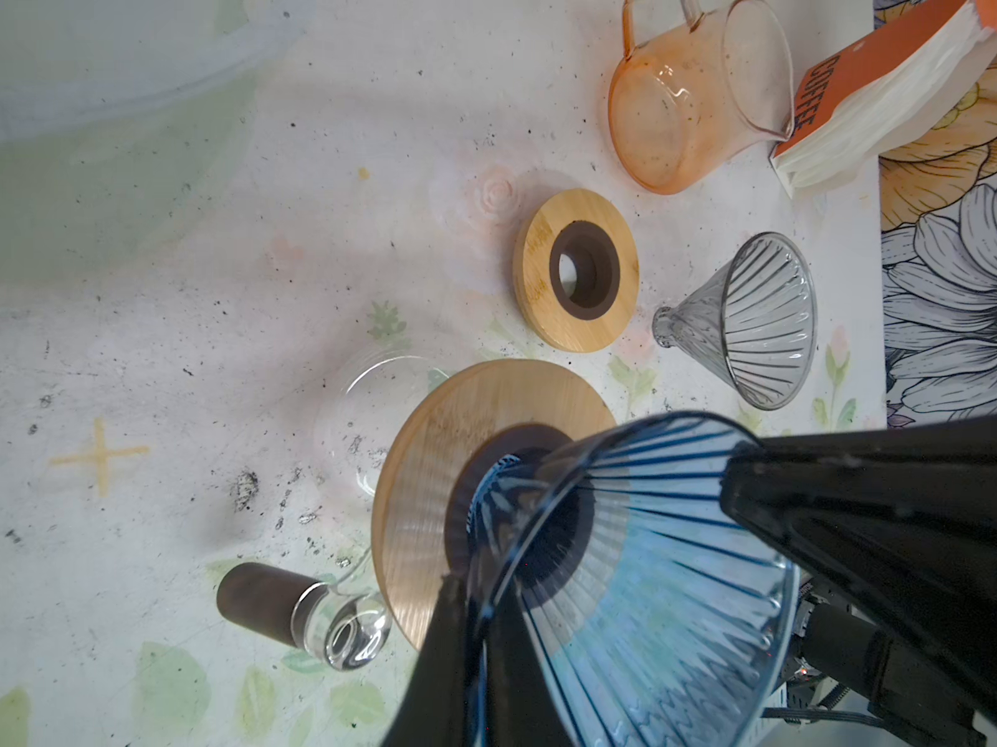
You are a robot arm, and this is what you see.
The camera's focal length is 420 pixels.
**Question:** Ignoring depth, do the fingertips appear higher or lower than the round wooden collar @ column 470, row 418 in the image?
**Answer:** lower

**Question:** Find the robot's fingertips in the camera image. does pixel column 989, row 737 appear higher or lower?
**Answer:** lower

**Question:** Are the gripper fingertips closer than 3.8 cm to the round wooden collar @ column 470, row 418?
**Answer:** nope

